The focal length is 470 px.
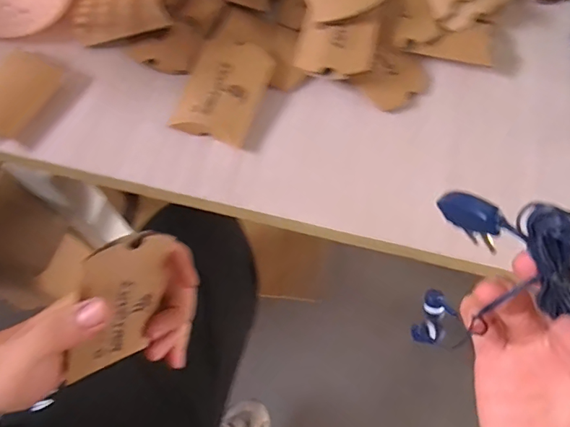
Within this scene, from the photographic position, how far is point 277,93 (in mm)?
368

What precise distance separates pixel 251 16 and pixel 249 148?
0.399ft

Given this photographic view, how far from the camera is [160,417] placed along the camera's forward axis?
47.1 cm

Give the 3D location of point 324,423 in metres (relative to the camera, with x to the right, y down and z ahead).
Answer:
(0.080, 0.427, 0.965)

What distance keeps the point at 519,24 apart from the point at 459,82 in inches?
3.15

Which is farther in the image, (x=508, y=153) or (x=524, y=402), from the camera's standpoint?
(x=508, y=153)

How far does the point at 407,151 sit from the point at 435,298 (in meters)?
0.140

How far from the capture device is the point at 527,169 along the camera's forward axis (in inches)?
14.56

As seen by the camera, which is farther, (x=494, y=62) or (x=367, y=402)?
(x=367, y=402)

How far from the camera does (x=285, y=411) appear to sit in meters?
0.979

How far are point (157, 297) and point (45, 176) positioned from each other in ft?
1.328

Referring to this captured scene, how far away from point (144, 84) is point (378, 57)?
0.622 ft

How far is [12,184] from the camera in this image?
625 mm

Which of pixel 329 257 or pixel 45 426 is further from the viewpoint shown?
pixel 329 257

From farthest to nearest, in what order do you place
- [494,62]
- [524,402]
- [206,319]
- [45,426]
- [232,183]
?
[206,319] > [45,426] > [494,62] > [232,183] > [524,402]

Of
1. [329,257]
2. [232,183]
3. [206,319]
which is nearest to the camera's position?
[232,183]

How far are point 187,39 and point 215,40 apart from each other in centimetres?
2.4

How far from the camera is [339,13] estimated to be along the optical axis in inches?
14.56

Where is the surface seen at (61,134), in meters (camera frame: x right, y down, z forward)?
(-0.175, -0.062, 0.363)

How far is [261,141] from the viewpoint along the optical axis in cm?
36.2

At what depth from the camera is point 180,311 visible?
29.3 cm

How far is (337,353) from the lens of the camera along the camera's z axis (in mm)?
964

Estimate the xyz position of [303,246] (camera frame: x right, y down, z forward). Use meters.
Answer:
(0.028, 0.050, 0.713)
